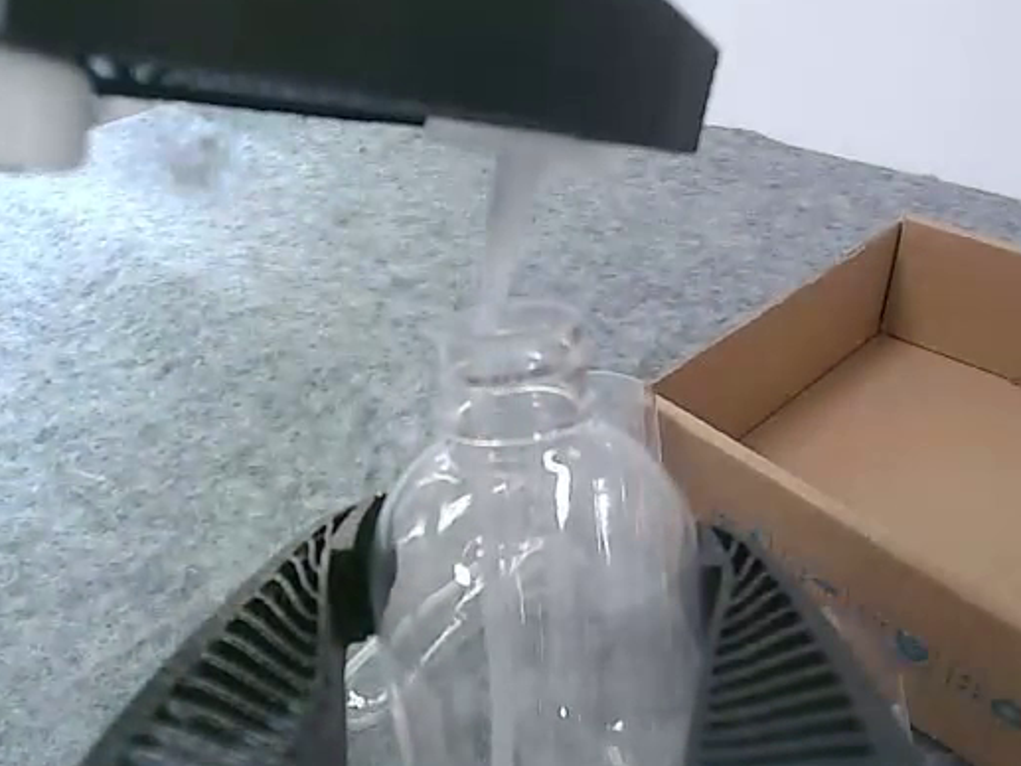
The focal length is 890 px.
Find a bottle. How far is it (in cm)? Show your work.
Position in the image: (538, 573)
Endpoints: (374, 573), (693, 558)
Apparent span = √((693 - 374)² + (573 - 558)²) = 319 px
Physical span ≈ 4.2 cm
Depth = focal length · physical span / apparent span = 890 · 4.2 / 319 = 11.7 cm
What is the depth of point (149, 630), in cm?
30.1
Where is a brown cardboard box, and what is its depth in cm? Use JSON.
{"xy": [923, 425], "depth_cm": 35.6}
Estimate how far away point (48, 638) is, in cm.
30.1
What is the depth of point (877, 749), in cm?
8.0
